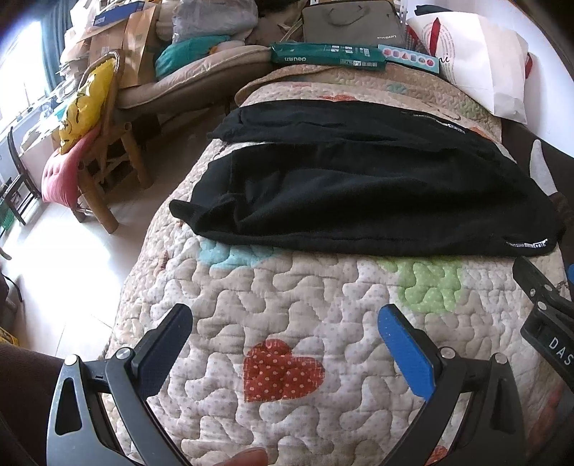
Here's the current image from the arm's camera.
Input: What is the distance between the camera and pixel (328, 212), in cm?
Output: 17.0 centimetres
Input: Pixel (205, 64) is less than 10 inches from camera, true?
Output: no
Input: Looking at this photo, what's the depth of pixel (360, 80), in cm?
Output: 46.7 centimetres
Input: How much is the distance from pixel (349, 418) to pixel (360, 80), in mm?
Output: 686 millimetres
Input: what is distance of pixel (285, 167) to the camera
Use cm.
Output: 21.1 centimetres
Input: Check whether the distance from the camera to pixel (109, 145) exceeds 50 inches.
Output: no
